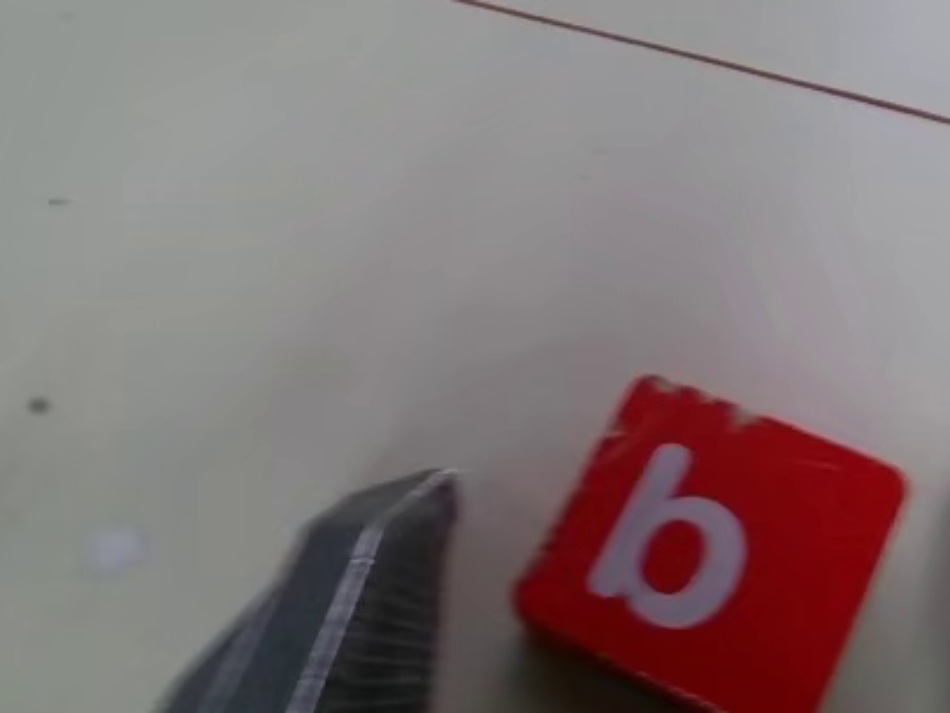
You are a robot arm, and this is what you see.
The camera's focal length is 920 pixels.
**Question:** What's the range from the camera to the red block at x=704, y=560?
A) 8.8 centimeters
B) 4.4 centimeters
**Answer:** A)

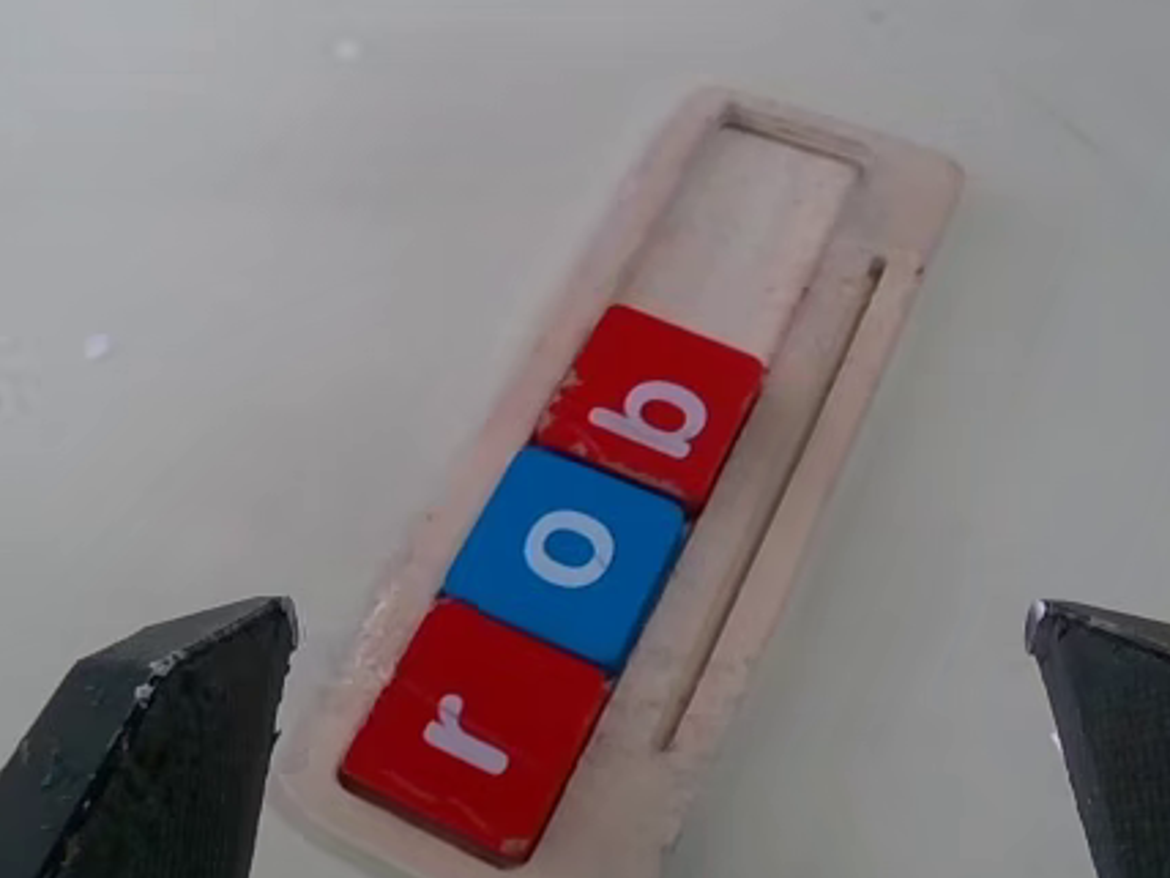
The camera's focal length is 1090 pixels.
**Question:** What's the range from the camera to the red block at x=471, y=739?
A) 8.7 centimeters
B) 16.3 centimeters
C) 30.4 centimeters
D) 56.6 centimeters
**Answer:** B)

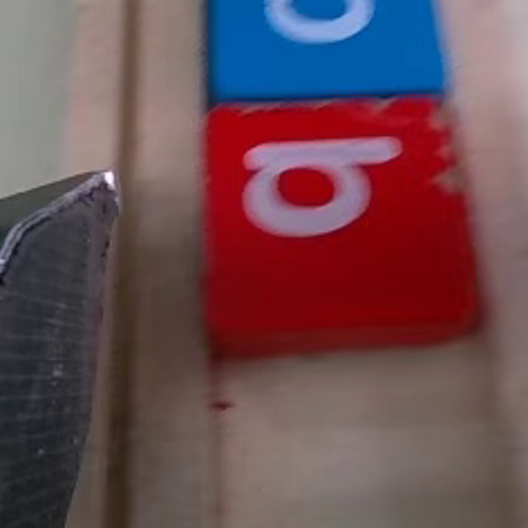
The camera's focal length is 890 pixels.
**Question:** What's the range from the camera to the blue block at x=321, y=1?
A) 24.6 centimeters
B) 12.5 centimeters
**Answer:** B)

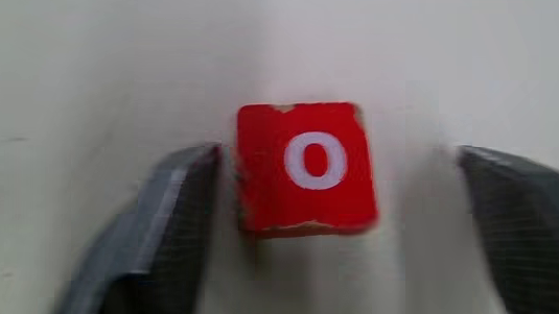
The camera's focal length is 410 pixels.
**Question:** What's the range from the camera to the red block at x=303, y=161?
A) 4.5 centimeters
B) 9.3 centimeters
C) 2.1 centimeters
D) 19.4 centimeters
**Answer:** B)

